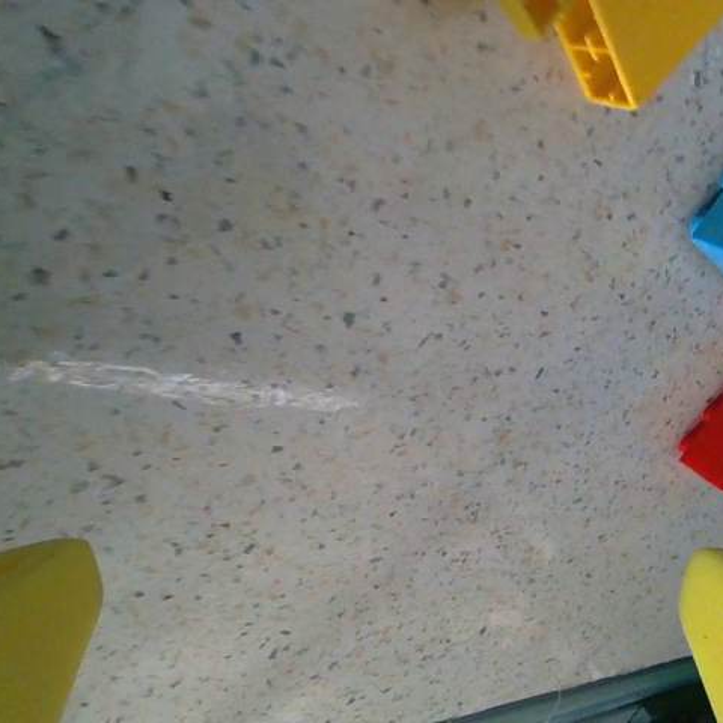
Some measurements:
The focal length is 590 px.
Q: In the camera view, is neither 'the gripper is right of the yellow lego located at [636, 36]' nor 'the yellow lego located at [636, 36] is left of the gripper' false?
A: No
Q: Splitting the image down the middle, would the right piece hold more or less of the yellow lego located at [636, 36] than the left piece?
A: More
